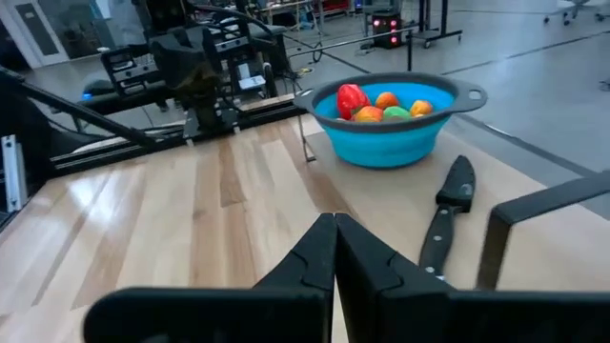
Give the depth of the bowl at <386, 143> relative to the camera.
about 35.4 cm
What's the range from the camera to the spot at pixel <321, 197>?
about 45.4 cm
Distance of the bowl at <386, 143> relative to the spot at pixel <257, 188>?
about 23.1 cm
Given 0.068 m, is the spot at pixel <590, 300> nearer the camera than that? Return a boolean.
true
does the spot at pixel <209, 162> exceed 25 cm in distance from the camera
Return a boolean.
true
